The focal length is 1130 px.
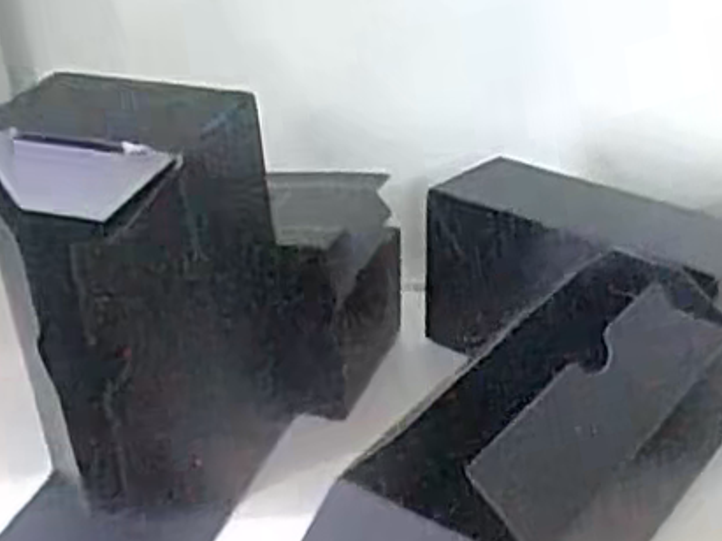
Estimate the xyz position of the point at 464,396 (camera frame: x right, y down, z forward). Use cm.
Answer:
(4.2, 5.1, 46.3)

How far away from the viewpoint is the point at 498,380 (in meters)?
0.466

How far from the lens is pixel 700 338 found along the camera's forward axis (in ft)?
1.679

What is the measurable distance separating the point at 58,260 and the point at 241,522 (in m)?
0.149

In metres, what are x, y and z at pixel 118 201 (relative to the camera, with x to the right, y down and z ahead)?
(-0.099, -0.028, 0.511)

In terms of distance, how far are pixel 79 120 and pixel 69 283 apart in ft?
0.236

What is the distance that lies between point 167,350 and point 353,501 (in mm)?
138

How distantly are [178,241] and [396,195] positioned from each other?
1.188 ft

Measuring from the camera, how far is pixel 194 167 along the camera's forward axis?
0.500 metres

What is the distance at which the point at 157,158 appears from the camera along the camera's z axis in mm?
498

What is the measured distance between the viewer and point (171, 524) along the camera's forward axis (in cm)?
57.5

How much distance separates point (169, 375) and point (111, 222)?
0.087 meters

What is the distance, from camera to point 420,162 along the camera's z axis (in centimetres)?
85.1

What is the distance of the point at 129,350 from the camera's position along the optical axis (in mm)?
558

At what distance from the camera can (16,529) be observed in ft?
1.920

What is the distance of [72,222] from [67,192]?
13mm

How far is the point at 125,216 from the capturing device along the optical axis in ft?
1.691

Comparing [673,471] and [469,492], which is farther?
[673,471]

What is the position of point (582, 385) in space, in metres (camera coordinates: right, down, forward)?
(0.091, 0.048, 0.464)
